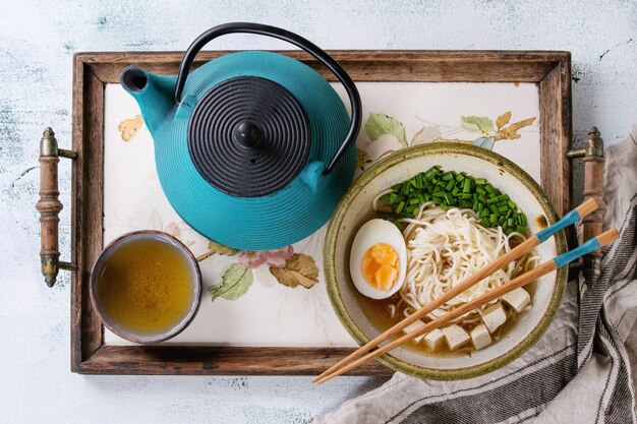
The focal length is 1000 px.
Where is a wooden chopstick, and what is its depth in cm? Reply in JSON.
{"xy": [485, 298], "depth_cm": 66.8}
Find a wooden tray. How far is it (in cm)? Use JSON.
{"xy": [360, 71], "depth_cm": 75.4}
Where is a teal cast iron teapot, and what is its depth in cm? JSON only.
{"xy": [250, 140], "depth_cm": 64.5}
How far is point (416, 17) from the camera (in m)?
0.79
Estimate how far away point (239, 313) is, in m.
0.76
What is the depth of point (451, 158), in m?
0.71
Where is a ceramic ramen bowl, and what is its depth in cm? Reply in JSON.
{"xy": [362, 214], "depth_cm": 72.5}
